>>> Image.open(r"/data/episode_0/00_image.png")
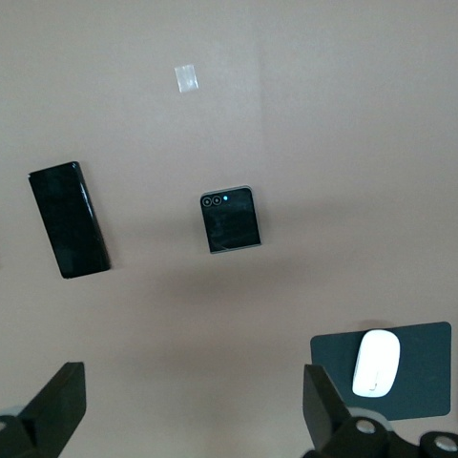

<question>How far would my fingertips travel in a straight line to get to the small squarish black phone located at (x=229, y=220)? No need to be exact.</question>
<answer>0.35 m</answer>
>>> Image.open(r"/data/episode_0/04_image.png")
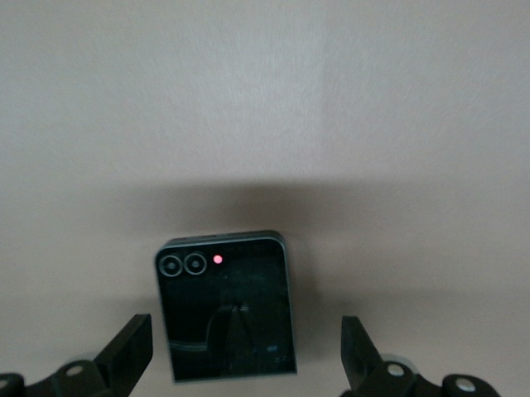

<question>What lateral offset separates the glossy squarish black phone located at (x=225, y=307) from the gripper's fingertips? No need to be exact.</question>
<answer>left by 0.01 m</answer>
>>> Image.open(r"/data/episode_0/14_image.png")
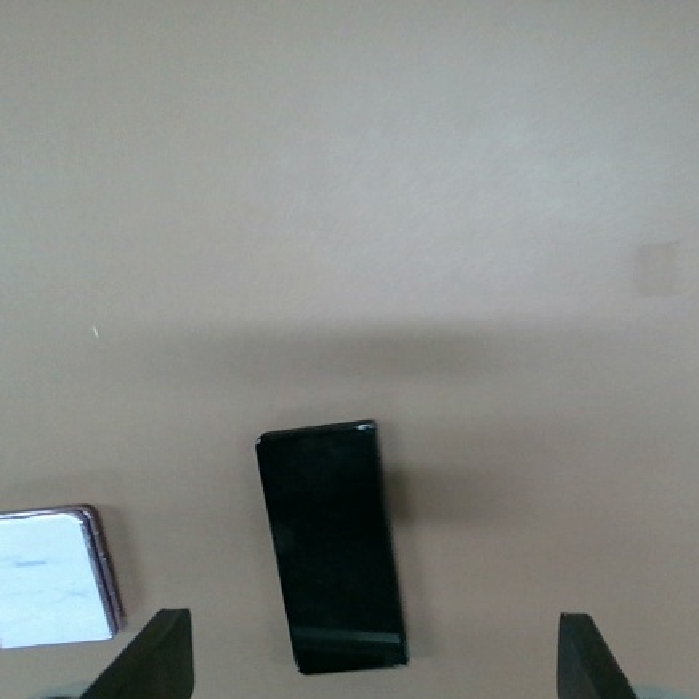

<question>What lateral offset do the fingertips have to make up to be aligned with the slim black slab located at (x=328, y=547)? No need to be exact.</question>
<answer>left by 0.04 m</answer>
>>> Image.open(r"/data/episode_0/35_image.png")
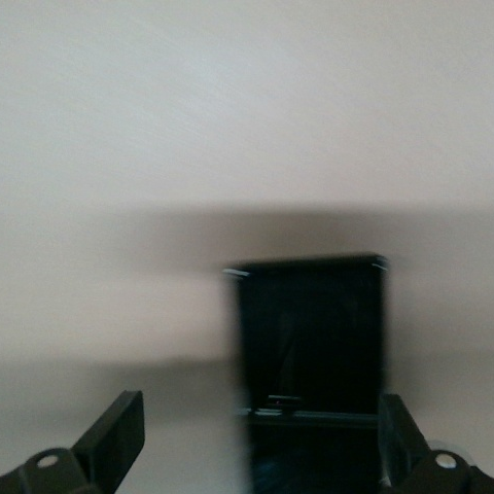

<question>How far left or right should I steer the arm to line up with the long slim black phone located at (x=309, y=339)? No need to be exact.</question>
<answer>right by 0.02 m</answer>
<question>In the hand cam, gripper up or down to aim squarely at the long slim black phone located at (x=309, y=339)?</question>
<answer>up</answer>
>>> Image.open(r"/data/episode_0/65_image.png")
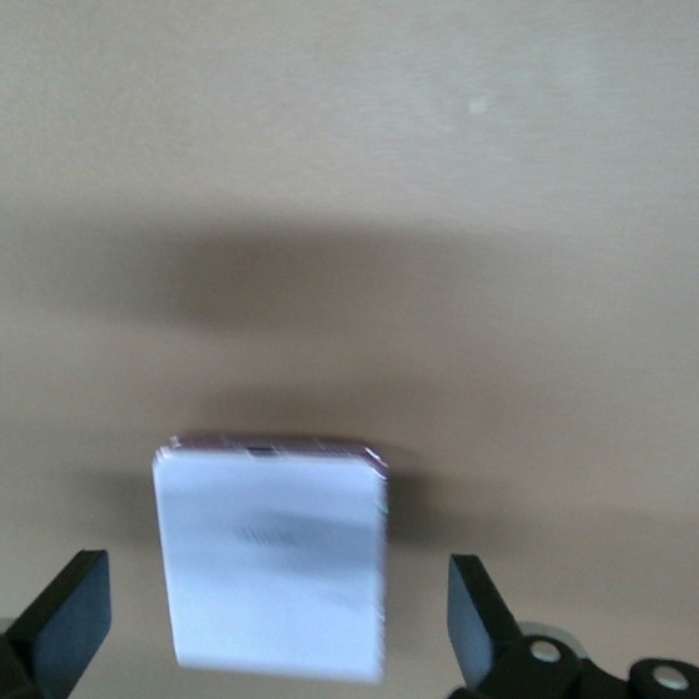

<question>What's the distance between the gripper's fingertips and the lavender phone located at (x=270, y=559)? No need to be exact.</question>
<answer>0.02 m</answer>
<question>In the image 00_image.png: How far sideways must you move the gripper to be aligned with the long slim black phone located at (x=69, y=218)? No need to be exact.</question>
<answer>left by 0.20 m</answer>
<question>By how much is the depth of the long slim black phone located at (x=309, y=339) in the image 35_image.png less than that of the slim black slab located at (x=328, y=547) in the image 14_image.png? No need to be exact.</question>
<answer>0.20 m</answer>
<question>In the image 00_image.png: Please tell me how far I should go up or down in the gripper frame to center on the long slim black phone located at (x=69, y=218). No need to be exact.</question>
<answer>up by 0.05 m</answer>
